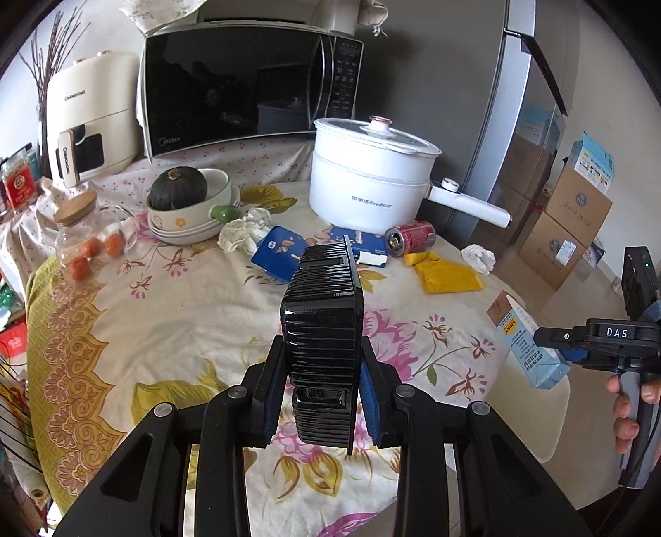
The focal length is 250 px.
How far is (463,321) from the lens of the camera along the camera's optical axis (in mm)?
325

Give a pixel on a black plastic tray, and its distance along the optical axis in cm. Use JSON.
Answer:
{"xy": [320, 331], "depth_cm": 9.4}

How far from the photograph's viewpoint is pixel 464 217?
0.554 m

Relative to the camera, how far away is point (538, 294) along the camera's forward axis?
37.10 inches

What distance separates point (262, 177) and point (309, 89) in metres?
0.240

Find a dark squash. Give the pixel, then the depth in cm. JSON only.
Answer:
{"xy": [178, 190], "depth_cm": 32.6}

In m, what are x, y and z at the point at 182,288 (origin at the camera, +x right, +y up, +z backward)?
(-0.194, -0.013, -0.312)

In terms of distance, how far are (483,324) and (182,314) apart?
0.422 meters

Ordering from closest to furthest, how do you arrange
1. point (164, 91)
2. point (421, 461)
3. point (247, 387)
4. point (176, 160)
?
1. point (421, 461)
2. point (247, 387)
3. point (164, 91)
4. point (176, 160)

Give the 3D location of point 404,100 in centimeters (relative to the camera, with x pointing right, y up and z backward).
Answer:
(22.6, 49.4, -55.2)

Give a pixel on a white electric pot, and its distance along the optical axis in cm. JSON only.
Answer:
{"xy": [370, 182], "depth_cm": 37.0}

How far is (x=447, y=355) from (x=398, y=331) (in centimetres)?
7.2

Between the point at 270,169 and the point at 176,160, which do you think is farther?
the point at 270,169

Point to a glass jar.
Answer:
[89,236]

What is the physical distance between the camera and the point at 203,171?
413mm

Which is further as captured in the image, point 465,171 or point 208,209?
point 465,171

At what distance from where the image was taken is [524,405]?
0.235 m

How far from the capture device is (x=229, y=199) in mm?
385

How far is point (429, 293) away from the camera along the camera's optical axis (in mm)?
362

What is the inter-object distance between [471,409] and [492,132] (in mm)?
597

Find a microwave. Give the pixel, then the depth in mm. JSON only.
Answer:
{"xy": [248, 83], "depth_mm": 360}

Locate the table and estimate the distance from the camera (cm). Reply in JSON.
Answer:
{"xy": [186, 314], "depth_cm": 28.3}

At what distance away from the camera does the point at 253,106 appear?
403 millimetres
